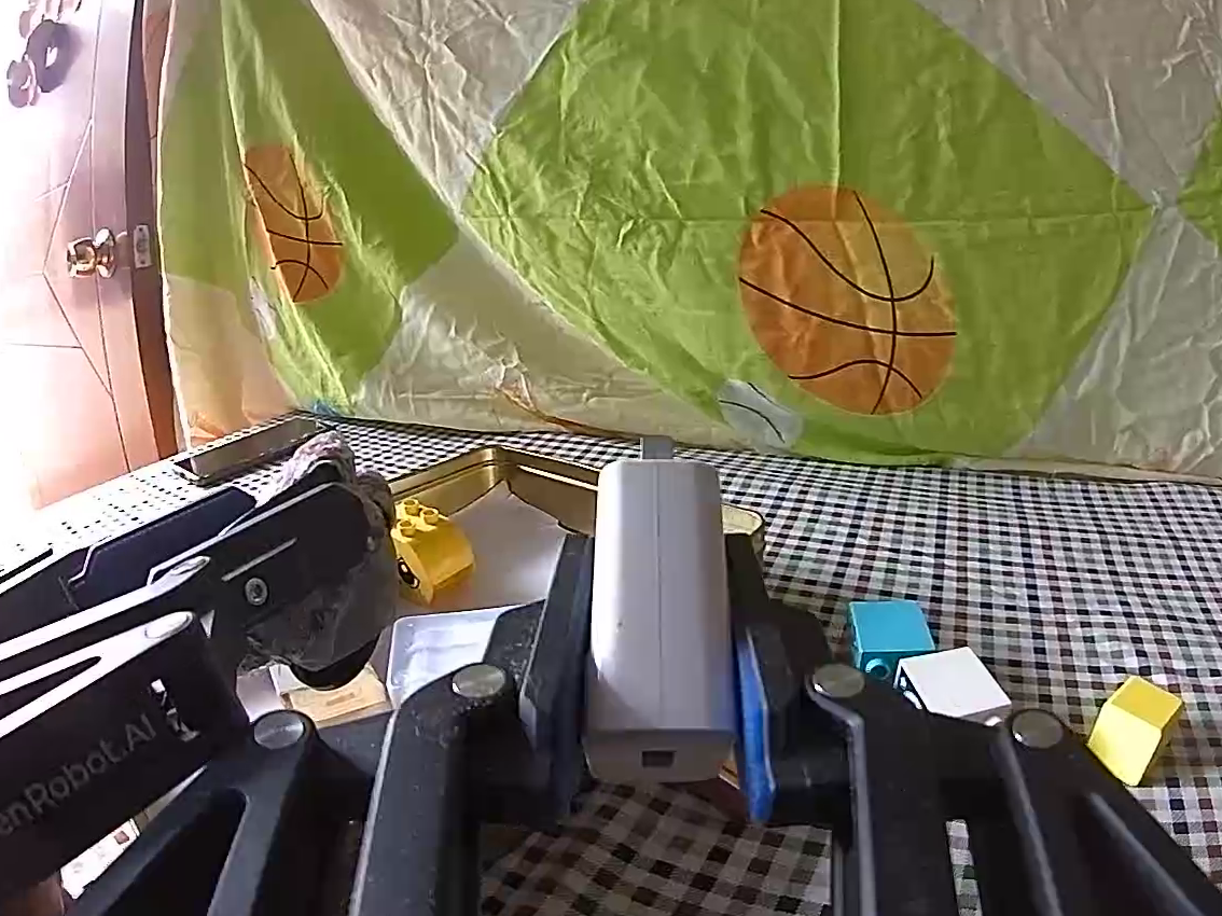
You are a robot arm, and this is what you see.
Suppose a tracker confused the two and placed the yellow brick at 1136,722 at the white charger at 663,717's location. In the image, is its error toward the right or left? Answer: left
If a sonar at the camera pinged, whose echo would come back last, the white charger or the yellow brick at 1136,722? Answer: the yellow brick
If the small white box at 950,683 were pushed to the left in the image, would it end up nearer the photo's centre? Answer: yes
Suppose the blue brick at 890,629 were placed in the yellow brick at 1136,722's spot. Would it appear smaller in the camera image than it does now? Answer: no
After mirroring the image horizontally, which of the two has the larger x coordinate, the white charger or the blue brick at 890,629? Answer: the white charger
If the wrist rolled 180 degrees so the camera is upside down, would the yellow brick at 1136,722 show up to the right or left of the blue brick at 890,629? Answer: left
